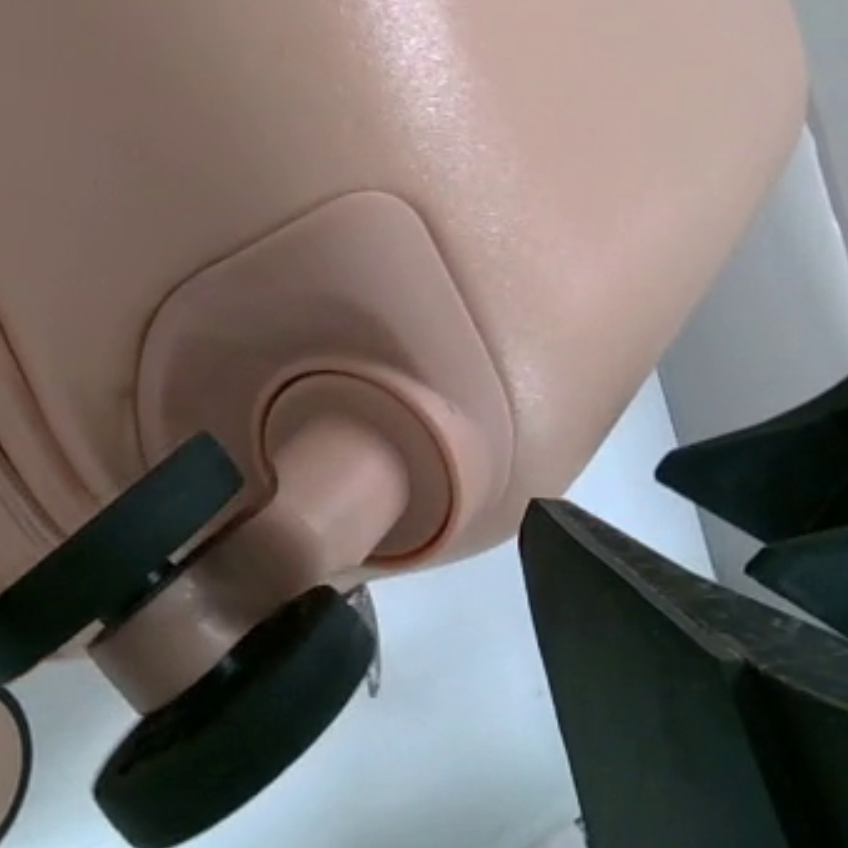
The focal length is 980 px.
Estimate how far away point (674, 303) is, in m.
0.227
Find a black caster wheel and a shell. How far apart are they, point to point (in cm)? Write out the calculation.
Black caster wheel: pixel (228, 711), depth ≈ 14.7 cm
Shell: pixel (303, 73), depth ≈ 16.5 cm
Difference across the image ≈ 10.3 cm
Depth difference = 16.5 - 14.7 = 1.8 cm
Total distance = √(difference across the image² + depth difference²) = √(10.3² + 1.8²) = 10.5 cm
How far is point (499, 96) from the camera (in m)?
0.181
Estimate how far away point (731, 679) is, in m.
0.081
